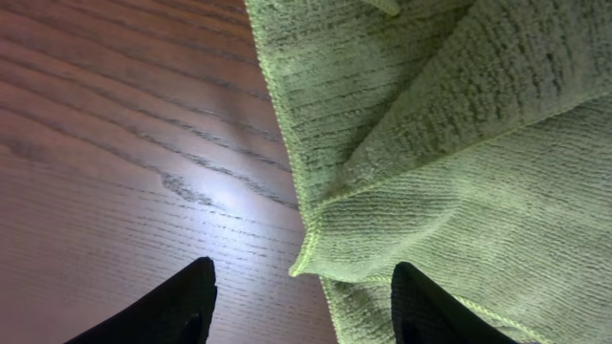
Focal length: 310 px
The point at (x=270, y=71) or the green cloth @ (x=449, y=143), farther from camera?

the point at (x=270, y=71)

